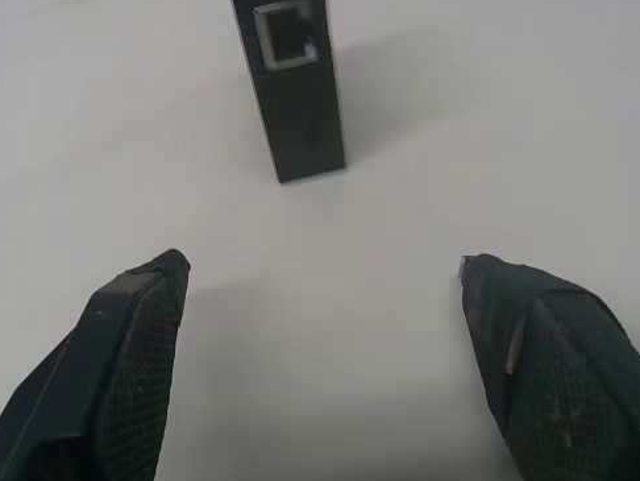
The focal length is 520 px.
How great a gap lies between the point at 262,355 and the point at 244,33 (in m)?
0.066

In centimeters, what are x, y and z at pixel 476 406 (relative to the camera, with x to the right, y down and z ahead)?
(2.7, 2.9, 9.4)

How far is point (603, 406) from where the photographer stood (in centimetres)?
6.3

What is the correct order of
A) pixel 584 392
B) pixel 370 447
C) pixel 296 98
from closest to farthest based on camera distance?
pixel 584 392, pixel 370 447, pixel 296 98

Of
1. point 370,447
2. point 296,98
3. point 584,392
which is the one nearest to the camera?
point 584,392

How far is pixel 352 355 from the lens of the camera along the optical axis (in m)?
0.104

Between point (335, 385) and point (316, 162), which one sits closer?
point (335, 385)

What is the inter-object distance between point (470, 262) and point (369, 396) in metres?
0.033

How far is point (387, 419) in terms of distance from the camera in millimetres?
95

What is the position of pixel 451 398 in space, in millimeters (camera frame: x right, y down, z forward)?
(23, 28, 95)

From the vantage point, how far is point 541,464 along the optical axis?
7.4cm

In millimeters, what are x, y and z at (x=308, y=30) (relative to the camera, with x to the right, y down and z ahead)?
(-2, -44, 108)

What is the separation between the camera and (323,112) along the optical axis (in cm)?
12.6

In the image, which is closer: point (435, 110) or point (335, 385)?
point (335, 385)

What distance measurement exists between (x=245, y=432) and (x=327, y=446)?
0.049ft

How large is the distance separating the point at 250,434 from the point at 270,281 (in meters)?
0.035

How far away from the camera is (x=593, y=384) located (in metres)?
0.064

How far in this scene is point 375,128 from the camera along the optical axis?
0.146 m

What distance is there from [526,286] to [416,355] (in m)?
0.028

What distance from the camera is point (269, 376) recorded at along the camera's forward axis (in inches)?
4.02

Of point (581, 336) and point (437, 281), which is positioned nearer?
point (581, 336)

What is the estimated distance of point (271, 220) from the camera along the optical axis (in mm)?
131
